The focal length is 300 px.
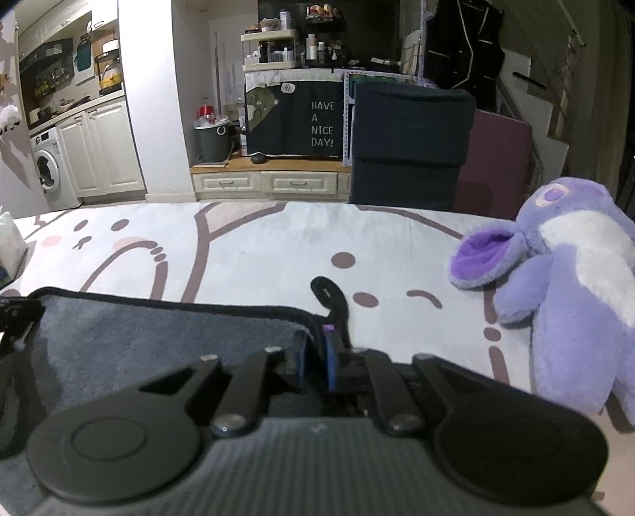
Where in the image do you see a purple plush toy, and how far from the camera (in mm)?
(567, 290), 135 mm

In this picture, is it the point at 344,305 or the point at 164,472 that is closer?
the point at 164,472

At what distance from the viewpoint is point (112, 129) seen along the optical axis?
1.623 meters

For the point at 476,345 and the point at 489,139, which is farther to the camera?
the point at 489,139

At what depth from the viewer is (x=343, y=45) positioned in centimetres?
141.3

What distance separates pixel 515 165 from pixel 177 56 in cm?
215.4

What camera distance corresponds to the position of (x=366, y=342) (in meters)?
0.180

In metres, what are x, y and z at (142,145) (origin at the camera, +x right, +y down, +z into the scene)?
(-1.265, -0.881, 1.707)

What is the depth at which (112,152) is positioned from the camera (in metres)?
1.755

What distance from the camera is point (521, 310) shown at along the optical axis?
0.167 meters

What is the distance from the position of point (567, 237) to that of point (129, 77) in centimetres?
227.1

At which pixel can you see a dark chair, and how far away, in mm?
(409,147), 827 mm

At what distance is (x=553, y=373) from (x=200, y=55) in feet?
7.670

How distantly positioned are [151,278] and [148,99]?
196.2cm

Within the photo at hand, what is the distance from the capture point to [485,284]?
0.715 ft

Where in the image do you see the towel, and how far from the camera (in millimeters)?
(158, 337), 169 millimeters

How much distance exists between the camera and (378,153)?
84.7 cm

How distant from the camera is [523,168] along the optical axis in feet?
4.476

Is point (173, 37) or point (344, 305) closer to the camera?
point (344, 305)

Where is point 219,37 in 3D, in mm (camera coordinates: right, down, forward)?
(-730, -1693, 1578)
